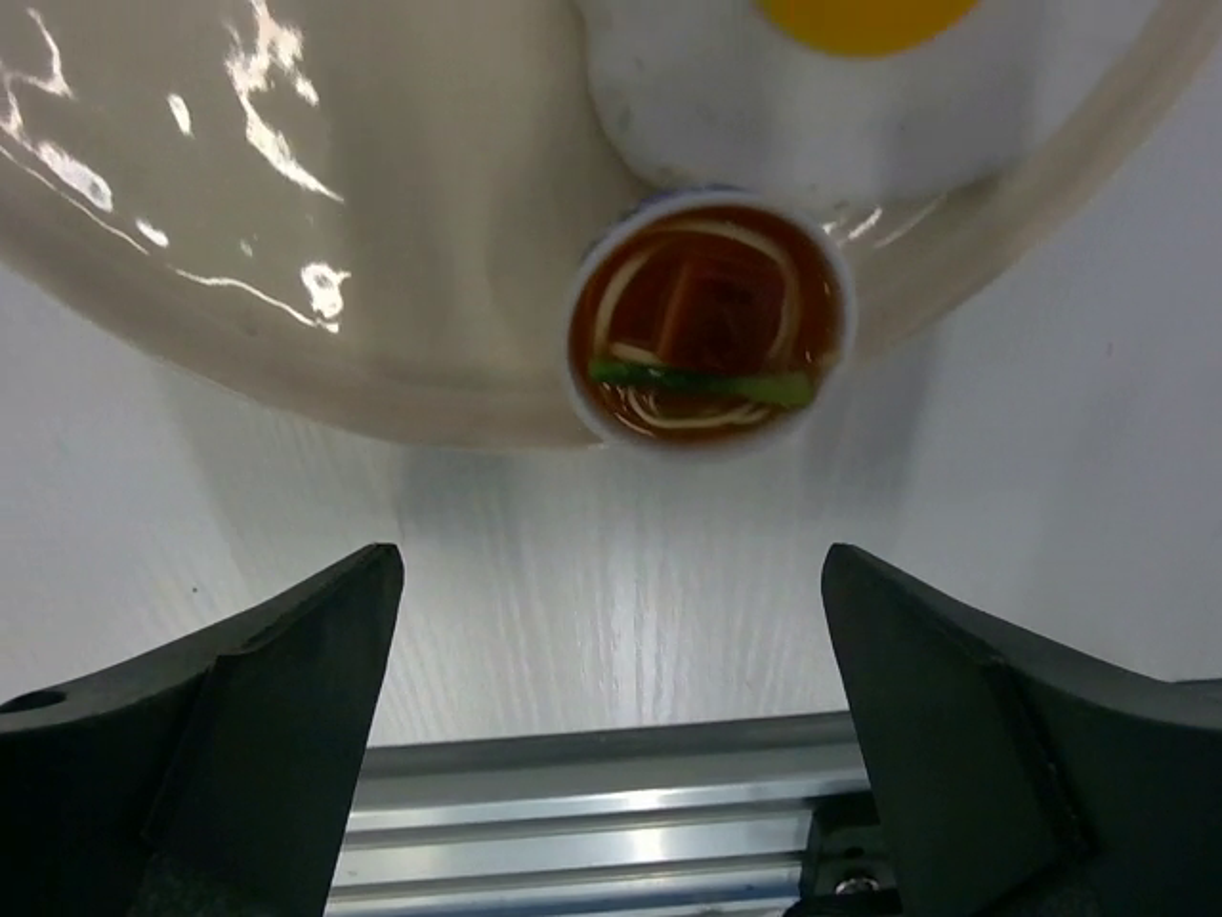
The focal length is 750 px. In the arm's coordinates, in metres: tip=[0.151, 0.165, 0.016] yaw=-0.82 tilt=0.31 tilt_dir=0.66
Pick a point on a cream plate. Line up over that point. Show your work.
Cream plate: pixel (333, 205)
Going straight down, the gripper lands at: (608, 526)
Gap right in the image ≈ -0.044 m
Gap up in the image ≈ 0.069 m
Image right, in the arm's axes = (cos(yaw), sin(yaw)) = (cos(-0.82), sin(-0.82)) = (0.682, -0.731)
Image up, in the arm's axes = (-sin(yaw), cos(yaw)) = (0.731, 0.682)
Move = gap right × image right + gap up × image up = -0.044 × (0.682, -0.731) + 0.069 × (0.731, 0.682) = (0.020, 0.079) m
Target = tip + move = (0.151, 0.165) + (0.020, 0.079) = (0.171, 0.244) m
Length of the move = √(0.020² + 0.079²) = 0.081 m
Lined up before the move (within 0.02 m)? 0.081 ≥ 0.02, so no
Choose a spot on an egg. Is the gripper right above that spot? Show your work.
Egg: pixel (821, 106)
Going straight down, the gripper lands at: (608, 526)
Gap right in the image ≈ 0.035 m
Gap up in the image ≈ 0.081 m
Image right, in the arm's axes = (cos(yaw), sin(yaw)) = (cos(-0.82), sin(-0.82)) = (0.682, -0.731)
Image up, in the arm's axes = (-sin(yaw), cos(yaw)) = (0.731, 0.682)
Move = gap right × image right + gap up × image up = 0.035 × (0.682, -0.731) + 0.081 × (0.731, 0.682) = (0.083, 0.030) m
Target = tip + move = (0.151, 0.165) + (0.083, 0.030) = (0.234, 0.195) m
Length of the move = √(0.083² + 0.030²) = 0.088 m
Lined up (within 0.02 m)? 0.088 ≥ 0.02, so no
